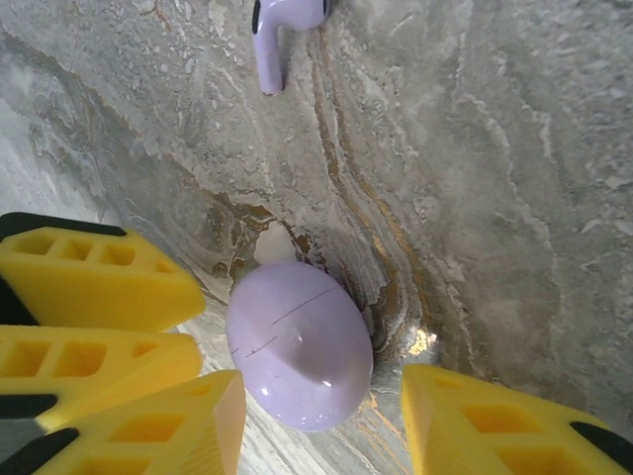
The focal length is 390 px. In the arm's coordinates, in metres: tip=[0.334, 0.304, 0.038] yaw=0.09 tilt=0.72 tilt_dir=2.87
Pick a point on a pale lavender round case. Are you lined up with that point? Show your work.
Pale lavender round case: pixel (300, 345)
Going straight down, the gripper lands at: (327, 380)
Gap right in the picture ~ -0.007 m
Gap up in the picture ~ 0.008 m
Picture right, in the arm's axes = (cos(yaw), sin(yaw)) = (cos(0.09), sin(0.09)) = (0.996, 0.090)
Picture up, in the arm's axes = (-sin(yaw), cos(yaw)) = (-0.090, 0.996)
Move = gap right * picture right + gap up * picture up = -0.007 * (0.996, 0.090) + 0.008 * (-0.090, 0.996) = (-0.008, 0.007) m
Target = tip + move = (0.334, 0.304) + (-0.008, 0.007) = (0.326, 0.311) m
Length of the move = sqrt((-0.008)**2 + 0.007**2) = 0.011 m
Lined up (within 0.02 m)? 0.011 < 0.02, so yes
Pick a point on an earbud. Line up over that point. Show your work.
Earbud: pixel (302, 15)
Going straight down, the gripper lands at: (327, 380)
Gap right in the picture ~ -0.013 m
Gap up in the picture ~ 0.088 m
Picture right, in the arm's axes = (cos(yaw), sin(yaw)) = (cos(0.09), sin(0.09)) = (0.996, 0.090)
Picture up, in the arm's axes = (-sin(yaw), cos(yaw)) = (-0.090, 0.996)
Move = gap right * picture right + gap up * picture up = -0.013 * (0.996, 0.090) + 0.088 * (-0.090, 0.996) = (-0.021, 0.086) m
Target = tip + move = (0.334, 0.304) + (-0.021, 0.086) = (0.313, 0.390) m
Length of the move = sqrt((-0.021)**2 + 0.086**2) = 0.089 m
Lined up already (within 0.02 m)? 0.089 >= 0.02, so no
